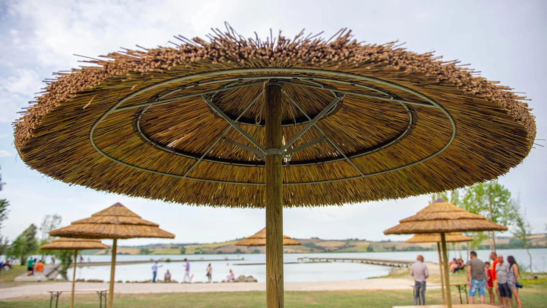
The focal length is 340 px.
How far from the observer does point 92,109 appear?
220 centimetres

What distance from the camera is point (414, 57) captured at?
1.71 meters

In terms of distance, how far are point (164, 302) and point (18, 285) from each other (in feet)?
29.7

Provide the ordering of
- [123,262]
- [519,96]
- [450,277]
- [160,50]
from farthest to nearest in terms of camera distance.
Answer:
[123,262] → [450,277] → [519,96] → [160,50]

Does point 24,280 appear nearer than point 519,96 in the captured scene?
No

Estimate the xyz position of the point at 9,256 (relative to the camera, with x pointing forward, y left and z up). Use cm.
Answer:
(2778, 2171, -837)

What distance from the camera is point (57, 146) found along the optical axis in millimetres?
2648

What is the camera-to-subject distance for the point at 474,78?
1.83m

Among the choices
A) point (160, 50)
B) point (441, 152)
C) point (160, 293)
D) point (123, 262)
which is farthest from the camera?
point (123, 262)

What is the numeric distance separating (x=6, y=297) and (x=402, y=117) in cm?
1227

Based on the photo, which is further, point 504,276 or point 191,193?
point 504,276

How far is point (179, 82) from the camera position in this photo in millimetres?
2189

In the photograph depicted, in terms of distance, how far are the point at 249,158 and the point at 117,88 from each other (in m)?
2.27

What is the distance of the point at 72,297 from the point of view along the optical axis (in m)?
7.14

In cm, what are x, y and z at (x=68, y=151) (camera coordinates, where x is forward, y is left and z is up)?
(279, 169, 2)

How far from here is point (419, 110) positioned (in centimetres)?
273

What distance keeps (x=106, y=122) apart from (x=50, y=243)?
8.40m

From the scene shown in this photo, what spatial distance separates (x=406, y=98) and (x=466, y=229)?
494cm

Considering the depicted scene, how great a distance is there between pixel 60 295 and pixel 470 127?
489 inches

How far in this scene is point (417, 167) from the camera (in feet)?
11.6

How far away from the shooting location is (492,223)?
259 inches

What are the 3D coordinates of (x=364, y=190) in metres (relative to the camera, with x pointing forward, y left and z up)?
(4.14, -1.12, -0.45)

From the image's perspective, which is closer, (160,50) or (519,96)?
(160,50)
